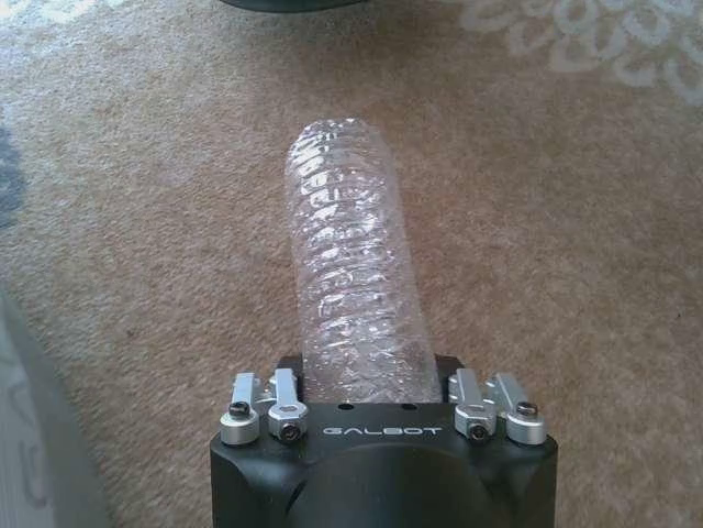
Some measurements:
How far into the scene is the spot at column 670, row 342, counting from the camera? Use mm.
218 mm
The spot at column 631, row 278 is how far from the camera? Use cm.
23.8 cm
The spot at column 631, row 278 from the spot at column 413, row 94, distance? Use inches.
8.1 in
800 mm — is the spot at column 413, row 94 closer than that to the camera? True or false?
True
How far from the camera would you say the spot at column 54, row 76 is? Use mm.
393 mm
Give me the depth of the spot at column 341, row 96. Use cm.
34.1 cm
